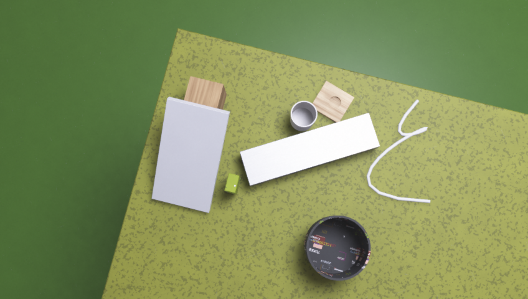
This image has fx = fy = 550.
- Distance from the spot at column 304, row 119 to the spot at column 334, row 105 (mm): 63
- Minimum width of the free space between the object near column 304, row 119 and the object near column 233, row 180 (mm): 135
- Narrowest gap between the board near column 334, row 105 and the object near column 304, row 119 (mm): 5
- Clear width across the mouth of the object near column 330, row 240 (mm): 102
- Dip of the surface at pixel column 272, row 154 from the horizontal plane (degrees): 0
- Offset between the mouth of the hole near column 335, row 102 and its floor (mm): 7
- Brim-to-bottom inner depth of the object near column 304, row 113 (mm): 49
